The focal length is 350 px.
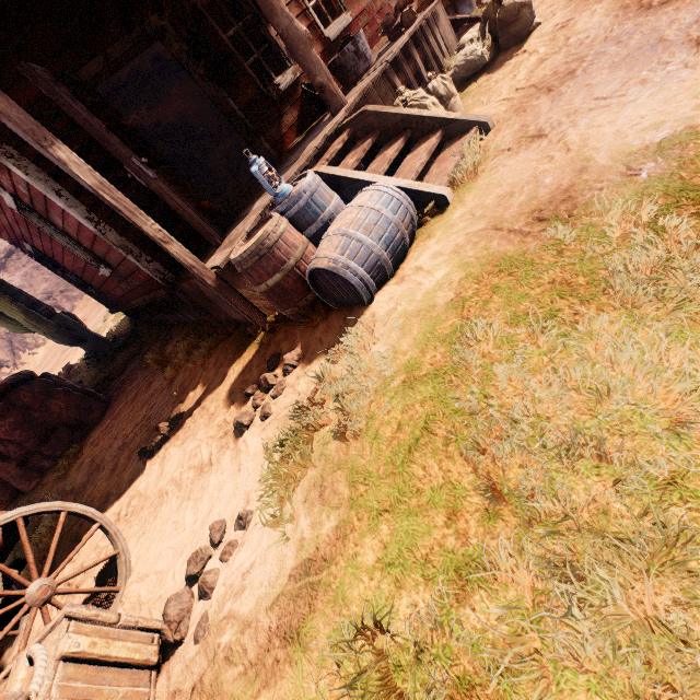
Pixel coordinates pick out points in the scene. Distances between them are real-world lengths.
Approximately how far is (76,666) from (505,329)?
2.71 meters

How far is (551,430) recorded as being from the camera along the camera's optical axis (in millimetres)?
1441

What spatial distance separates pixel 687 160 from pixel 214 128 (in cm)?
1494

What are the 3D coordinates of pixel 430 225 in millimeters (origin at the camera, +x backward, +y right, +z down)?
(-3277, 753, -1162)

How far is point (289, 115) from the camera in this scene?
20.5ft

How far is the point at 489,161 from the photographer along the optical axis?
330 centimetres

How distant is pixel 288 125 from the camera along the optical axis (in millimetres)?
6227

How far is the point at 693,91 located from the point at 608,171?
2.52 ft

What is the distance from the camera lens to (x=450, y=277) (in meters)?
2.43

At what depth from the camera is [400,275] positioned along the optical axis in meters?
2.95

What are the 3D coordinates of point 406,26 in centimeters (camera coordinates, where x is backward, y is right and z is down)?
(-558, 90, -515)

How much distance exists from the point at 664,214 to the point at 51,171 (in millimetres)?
5983

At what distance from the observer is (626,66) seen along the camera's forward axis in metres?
2.89

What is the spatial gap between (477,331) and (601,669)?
4.43 feet

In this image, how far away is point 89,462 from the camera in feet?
17.5

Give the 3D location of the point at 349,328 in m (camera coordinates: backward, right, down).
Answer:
(-2.64, 0.00, -0.16)

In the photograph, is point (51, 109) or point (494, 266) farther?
point (51, 109)

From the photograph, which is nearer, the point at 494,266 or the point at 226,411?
the point at 494,266

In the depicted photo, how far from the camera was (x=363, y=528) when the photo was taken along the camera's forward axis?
1614mm

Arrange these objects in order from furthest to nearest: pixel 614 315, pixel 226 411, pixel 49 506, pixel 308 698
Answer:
pixel 226 411 → pixel 49 506 → pixel 614 315 → pixel 308 698

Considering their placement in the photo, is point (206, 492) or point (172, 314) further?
point (172, 314)

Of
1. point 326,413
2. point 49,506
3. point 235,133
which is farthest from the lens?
point 235,133

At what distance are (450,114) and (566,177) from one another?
6.52 feet
